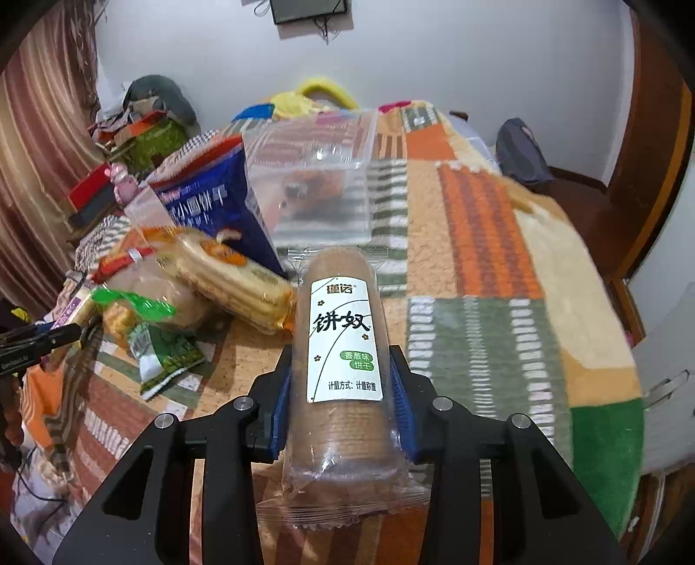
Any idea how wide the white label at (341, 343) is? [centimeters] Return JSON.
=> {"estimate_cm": 2.5}
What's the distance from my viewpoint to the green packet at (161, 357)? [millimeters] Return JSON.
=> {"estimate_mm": 145}
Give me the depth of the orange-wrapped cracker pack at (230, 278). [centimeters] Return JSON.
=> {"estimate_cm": 13.0}
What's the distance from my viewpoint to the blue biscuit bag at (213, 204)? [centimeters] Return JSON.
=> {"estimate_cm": 14.9}
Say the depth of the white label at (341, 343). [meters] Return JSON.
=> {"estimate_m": 0.096}
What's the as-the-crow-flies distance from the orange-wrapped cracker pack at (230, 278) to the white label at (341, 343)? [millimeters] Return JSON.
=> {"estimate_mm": 71}
